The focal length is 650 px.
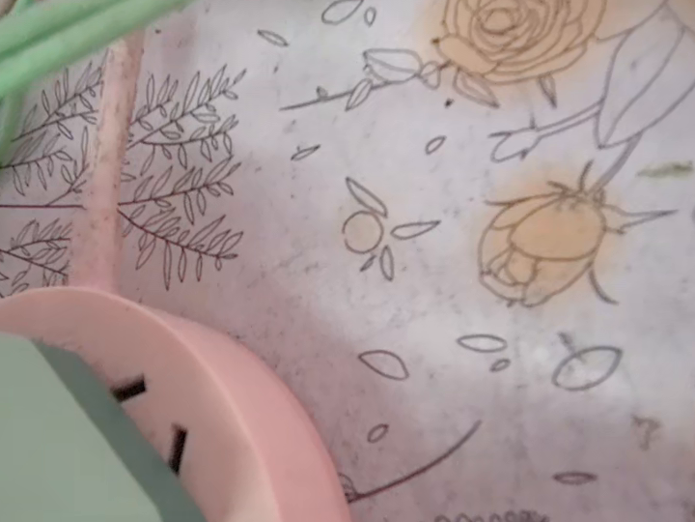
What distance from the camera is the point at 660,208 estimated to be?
0.359 feet

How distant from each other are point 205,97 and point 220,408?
0.08m

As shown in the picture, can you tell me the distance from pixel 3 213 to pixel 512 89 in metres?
0.12

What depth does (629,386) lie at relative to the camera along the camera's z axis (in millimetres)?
104

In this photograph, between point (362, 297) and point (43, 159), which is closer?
point (362, 297)

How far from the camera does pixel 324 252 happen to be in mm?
125

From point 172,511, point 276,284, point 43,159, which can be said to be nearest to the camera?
point 172,511

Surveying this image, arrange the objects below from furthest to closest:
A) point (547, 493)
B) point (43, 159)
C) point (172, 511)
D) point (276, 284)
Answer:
point (43, 159), point (276, 284), point (547, 493), point (172, 511)

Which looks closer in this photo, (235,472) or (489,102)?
(235,472)

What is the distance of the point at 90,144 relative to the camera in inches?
6.01

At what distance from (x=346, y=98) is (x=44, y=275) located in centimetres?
8.0

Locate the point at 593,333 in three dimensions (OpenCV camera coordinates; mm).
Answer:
(36, 11, 108)

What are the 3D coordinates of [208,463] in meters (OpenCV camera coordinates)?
(-0.020, 0.027, 0.089)

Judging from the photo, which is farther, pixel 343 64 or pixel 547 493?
pixel 343 64

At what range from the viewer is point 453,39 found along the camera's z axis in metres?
0.13

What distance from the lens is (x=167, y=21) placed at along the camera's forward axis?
15.4 cm

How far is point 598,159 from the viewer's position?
0.376ft

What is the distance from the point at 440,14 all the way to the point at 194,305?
6.9 cm

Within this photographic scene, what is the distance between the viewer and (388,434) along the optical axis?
11.2 cm

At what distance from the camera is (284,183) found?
13.2cm

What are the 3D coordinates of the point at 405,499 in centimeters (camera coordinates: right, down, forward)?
(0.9, 3.7, 10.9)

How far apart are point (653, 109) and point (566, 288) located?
0.03 metres

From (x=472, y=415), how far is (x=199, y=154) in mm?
76
